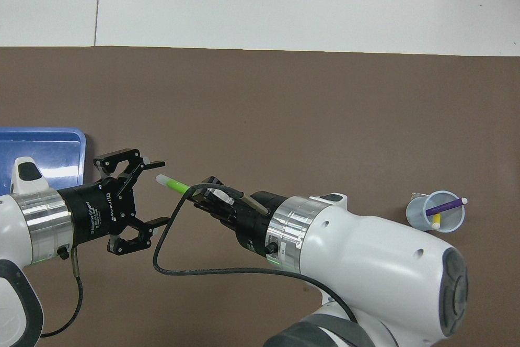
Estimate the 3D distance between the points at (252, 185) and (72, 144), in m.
0.46
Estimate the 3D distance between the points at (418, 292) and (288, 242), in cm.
12.7
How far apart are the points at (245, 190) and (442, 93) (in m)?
0.57
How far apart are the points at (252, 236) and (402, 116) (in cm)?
68.8
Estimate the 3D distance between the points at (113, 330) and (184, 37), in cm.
74.5
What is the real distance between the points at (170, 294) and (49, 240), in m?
0.47
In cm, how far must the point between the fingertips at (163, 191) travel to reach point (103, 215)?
13.3
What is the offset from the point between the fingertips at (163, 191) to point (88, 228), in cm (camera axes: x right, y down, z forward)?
-6.6, 4.6, -13.0
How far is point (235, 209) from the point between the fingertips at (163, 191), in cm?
19.6
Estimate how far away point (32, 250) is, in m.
0.40
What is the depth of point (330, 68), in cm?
93.2
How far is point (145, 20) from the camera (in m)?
0.94
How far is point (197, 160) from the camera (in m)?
0.89
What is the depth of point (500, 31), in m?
0.94
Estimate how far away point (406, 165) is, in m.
0.89
